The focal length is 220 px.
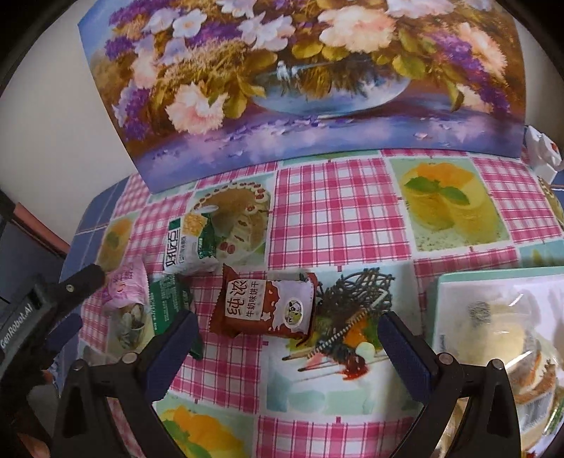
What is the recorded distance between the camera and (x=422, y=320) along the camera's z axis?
134mm

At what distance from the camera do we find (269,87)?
185 mm

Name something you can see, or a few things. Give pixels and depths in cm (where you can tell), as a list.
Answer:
- pale green tray (493, 275)
- brown-red biscuit packet (264, 305): 15.2 cm
- dark green packet (169, 299): 17.5 cm
- white-and-green packet (190, 247): 19.8 cm
- pink packet (127, 284): 19.7 cm
- flower painting (299, 77): 17.3 cm

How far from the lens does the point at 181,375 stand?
167 mm

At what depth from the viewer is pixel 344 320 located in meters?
0.154

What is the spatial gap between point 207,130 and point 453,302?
30.4 centimetres

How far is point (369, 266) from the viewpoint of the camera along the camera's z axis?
166 millimetres

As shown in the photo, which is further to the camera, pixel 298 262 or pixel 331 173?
pixel 331 173

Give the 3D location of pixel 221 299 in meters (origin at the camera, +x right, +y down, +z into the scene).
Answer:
(-0.050, 0.041, 0.163)

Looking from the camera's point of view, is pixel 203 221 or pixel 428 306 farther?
pixel 203 221

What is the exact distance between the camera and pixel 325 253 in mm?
183

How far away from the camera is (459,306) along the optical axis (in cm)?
10.3

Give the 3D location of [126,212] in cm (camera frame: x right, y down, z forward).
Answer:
(-31.3, -7.1, 33.8)

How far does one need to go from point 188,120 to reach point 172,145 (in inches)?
1.87

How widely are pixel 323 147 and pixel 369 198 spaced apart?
0.087 m

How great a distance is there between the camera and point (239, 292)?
162mm

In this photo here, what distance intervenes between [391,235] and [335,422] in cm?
15.9

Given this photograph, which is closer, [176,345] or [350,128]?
[176,345]
